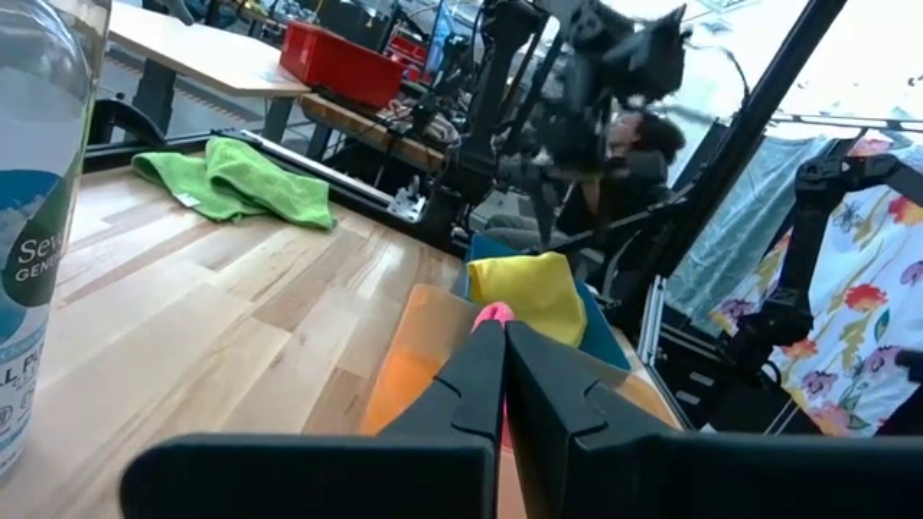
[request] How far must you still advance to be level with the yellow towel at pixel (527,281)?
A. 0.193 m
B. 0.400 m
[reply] B. 0.400 m
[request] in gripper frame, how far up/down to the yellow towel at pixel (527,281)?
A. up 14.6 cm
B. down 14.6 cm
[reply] B. down 14.6 cm
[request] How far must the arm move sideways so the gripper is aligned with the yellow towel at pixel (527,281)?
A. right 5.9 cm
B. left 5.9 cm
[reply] A. right 5.9 cm
